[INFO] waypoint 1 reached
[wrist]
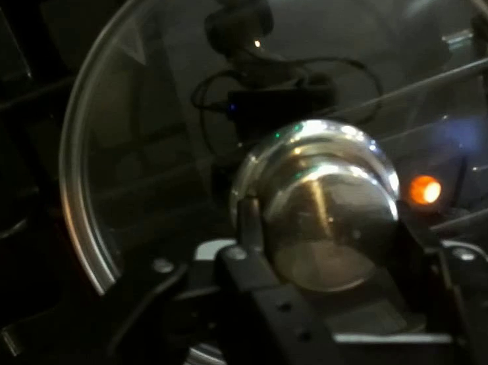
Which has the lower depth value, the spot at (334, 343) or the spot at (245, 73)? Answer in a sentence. Of the spot at (245, 73) and the spot at (334, 343), the one nearer the lens is the spot at (334, 343).
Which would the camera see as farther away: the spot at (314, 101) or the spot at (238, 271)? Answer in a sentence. In terms of distance to the camera, between the spot at (314, 101) and the spot at (238, 271) the larger belongs to the spot at (314, 101).
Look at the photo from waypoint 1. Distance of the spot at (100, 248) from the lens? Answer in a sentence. The estimated depth of the spot at (100, 248) from the camera is 19.6 cm.
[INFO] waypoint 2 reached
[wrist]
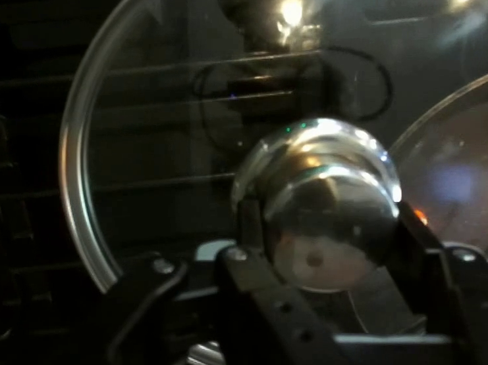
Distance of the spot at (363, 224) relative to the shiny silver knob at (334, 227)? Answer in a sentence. distance from the shiny silver knob at (334, 227) to the spot at (363, 224) is roughly 0.9 cm
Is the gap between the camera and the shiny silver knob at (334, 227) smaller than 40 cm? Yep.
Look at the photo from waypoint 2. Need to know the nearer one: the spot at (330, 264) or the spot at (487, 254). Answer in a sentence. Between the spot at (330, 264) and the spot at (487, 254), the one closer to the camera is the spot at (330, 264).
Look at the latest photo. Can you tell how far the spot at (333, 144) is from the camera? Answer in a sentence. The camera sees the spot at (333, 144) at a depth of 16.1 cm.
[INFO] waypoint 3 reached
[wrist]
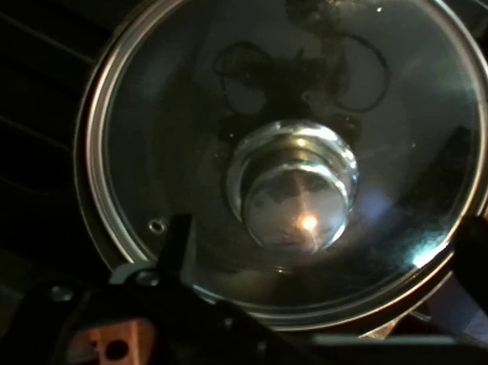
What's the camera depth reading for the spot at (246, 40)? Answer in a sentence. From the lens, the spot at (246, 40) is about 20.7 cm away.
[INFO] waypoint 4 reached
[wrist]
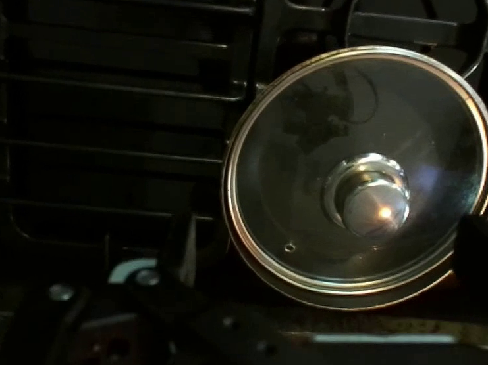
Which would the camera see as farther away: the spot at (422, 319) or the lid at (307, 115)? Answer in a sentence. Of the spot at (422, 319) and the lid at (307, 115), the camera is farther from the spot at (422, 319).
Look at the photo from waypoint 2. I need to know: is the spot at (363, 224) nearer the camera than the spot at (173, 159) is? Yep.
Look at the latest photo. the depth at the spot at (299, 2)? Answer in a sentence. Seen from the camera, the spot at (299, 2) lies at a depth of 38.3 cm.
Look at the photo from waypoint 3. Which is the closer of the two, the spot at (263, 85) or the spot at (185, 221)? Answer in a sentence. Comparing the spot at (263, 85) and the spot at (185, 221), the smaller distance from the camera belongs to the spot at (185, 221).
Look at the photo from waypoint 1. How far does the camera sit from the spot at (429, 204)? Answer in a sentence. The spot at (429, 204) sits 21.0 cm from the camera.
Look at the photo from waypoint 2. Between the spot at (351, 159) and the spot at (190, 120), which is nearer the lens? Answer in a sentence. Of the spot at (190, 120) and the spot at (351, 159), the camera is closer to the spot at (351, 159).
